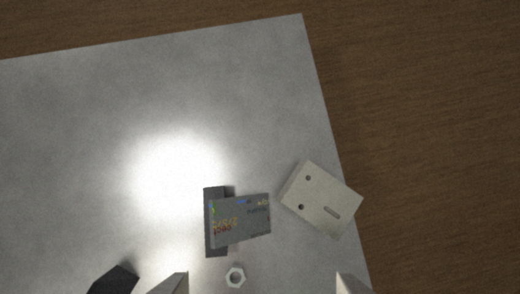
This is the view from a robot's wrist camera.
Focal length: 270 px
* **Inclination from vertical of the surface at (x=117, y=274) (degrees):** 0°
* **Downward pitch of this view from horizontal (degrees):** 81°
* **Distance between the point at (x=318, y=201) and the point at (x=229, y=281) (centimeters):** 20.9 centimetres
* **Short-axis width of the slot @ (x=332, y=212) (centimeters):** 0.8 centimetres
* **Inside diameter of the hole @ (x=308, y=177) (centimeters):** 0.9 centimetres
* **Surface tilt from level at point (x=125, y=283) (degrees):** 60°
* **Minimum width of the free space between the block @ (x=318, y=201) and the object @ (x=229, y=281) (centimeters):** 13.3 centimetres
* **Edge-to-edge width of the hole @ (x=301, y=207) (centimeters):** 1.0 centimetres
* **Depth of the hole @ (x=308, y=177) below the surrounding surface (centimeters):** 1.3 centimetres
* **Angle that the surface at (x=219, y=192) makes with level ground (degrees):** 0°
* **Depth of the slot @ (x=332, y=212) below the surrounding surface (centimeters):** 0.8 centimetres
